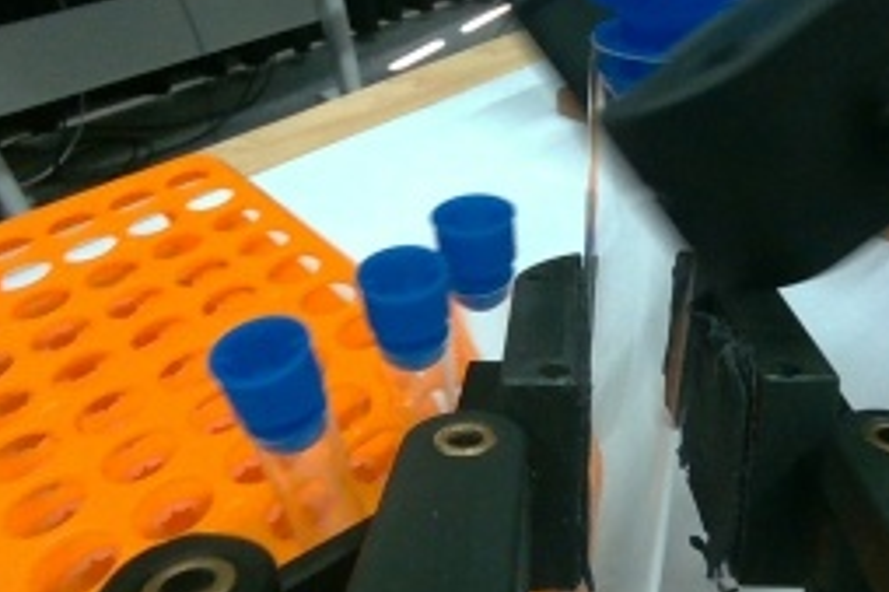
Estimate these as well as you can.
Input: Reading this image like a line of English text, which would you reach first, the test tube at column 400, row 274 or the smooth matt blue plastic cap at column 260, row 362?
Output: the smooth matt blue plastic cap
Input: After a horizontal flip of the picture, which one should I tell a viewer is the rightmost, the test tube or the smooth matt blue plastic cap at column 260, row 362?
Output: the smooth matt blue plastic cap
